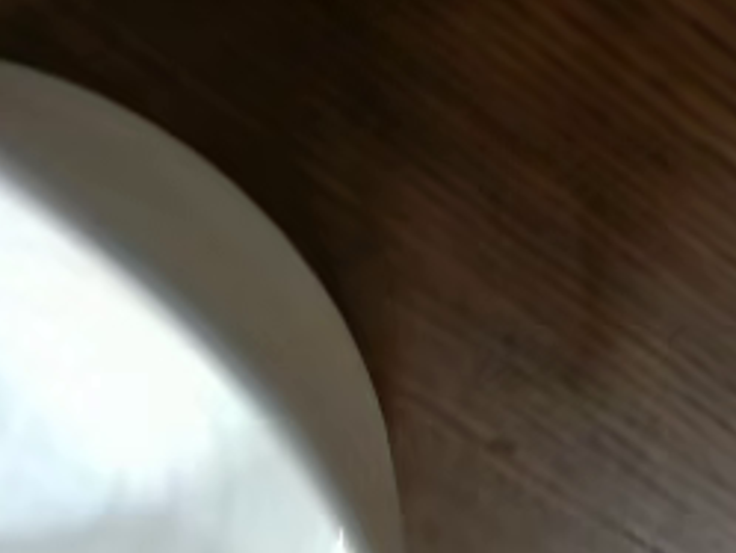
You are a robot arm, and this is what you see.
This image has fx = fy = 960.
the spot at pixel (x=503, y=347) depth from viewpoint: 110 mm
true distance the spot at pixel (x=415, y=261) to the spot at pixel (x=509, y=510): 34 mm
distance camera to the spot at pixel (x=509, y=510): 117 mm
